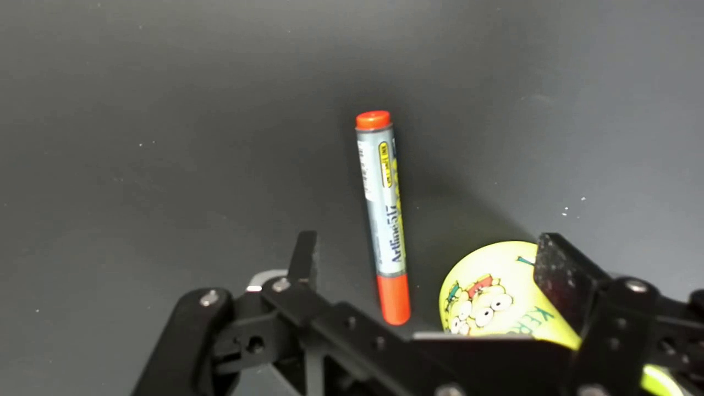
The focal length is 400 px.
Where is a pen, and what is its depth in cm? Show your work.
Location: (388, 214)
Edge pixels: (368, 220), (402, 216)
Span in pixels = sqrt((402 - 368)^2 + (220 - 216)^2) = 34 px
Physical span ≈ 1.8 cm
Distance = focal length * physical span / span in pixels = 400 * 1.8 / 34 = 21.2 cm
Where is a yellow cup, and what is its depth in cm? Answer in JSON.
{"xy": [489, 303], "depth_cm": 20.2}
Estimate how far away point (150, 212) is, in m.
0.243
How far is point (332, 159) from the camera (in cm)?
22.7
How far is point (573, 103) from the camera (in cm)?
21.1
